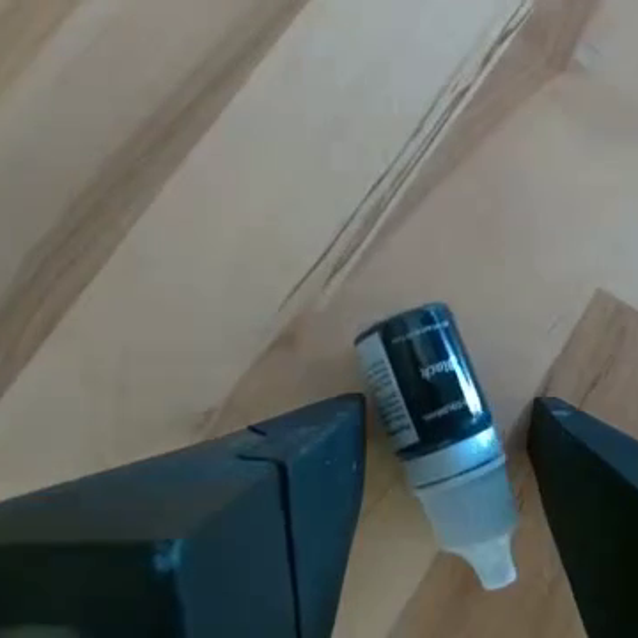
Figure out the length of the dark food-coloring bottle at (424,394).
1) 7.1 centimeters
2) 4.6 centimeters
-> 2) 4.6 centimeters
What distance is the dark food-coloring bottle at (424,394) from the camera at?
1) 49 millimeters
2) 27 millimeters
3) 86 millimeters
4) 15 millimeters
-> 3) 86 millimeters
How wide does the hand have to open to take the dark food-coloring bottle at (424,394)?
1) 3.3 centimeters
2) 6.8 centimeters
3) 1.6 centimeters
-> 3) 1.6 centimeters
